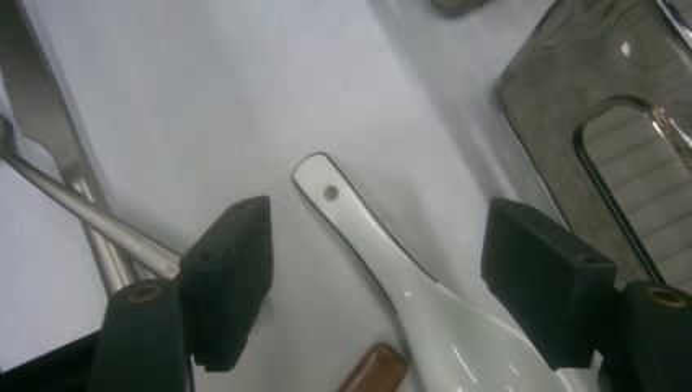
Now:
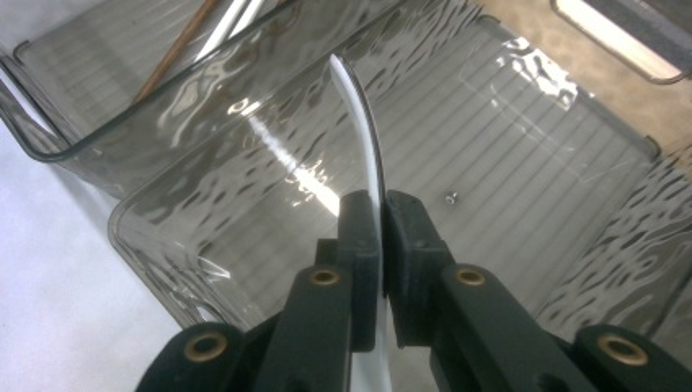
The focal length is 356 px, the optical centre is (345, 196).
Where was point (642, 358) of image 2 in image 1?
on the gripper
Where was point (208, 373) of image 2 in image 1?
on the gripper
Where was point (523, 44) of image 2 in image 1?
out of view
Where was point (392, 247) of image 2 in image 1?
on the gripper
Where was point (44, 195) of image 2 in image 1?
out of view
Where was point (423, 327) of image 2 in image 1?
on the gripper
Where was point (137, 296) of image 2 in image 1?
[415, 111]
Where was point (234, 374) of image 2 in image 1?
on the gripper
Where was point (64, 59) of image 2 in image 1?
out of view
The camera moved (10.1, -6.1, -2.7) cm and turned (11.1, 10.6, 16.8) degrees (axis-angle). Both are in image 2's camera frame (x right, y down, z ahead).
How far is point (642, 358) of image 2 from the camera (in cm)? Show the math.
Same point in image 1: it moves with the camera, so can't triangulate
Depth by eye ≈ 5.2 cm
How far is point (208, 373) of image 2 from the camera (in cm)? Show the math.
Same point in image 1: it moves with the camera, so can't triangulate
Depth by eye ≈ 5.0 cm
